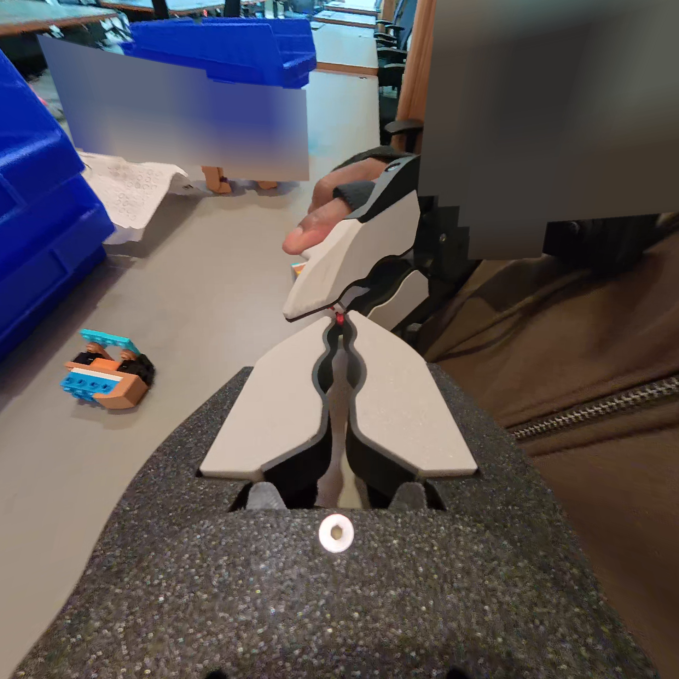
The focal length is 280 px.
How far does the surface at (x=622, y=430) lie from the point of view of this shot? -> around 11.1 cm
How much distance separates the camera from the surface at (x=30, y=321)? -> around 21.4 cm
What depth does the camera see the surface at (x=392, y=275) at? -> around 17.0 cm
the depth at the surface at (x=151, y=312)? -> around 24.2 cm
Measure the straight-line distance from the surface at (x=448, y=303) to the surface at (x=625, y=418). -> around 13.9 cm
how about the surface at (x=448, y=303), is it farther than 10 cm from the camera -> yes
